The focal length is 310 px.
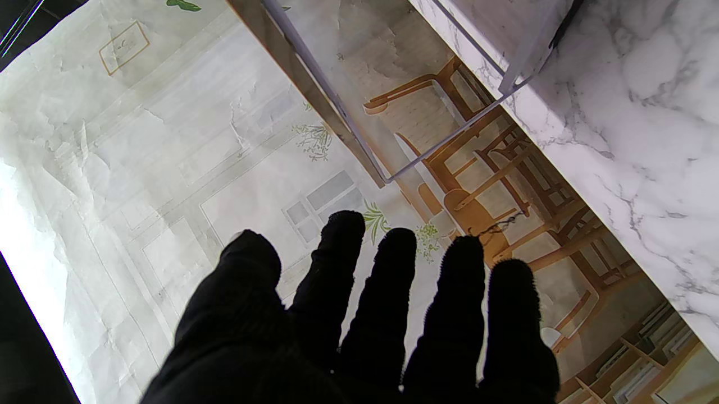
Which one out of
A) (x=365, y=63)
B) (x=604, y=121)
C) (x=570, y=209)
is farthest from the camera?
(x=365, y=63)

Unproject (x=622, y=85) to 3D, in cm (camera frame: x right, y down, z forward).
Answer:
(19.3, -9.3, 21.7)

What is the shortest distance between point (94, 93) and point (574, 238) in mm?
1122

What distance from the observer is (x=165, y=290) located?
653mm

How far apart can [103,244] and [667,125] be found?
3.055 feet

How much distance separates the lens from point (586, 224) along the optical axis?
1.808 ft

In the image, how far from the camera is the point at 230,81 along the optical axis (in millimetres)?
684

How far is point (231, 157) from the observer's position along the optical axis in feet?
2.158

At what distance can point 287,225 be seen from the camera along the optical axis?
61.9 centimetres

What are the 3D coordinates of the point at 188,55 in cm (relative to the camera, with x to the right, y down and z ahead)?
(-38.5, -37.4, 71.4)

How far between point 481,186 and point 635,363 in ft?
1.417

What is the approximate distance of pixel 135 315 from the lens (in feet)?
2.201

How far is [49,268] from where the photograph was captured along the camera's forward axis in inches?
28.99

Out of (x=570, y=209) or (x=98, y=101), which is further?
(x=98, y=101)

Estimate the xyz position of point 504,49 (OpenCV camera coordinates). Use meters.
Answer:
(0.153, -0.167, 0.308)

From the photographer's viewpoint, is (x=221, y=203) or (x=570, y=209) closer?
(x=570, y=209)

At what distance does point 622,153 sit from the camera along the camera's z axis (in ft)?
0.842

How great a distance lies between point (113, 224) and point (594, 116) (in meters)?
0.870

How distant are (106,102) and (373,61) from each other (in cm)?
65.5

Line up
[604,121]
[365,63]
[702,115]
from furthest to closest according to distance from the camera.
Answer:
1. [365,63]
2. [604,121]
3. [702,115]

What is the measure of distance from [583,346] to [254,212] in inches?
26.58

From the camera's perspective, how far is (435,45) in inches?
24.67

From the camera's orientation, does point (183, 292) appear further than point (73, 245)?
No
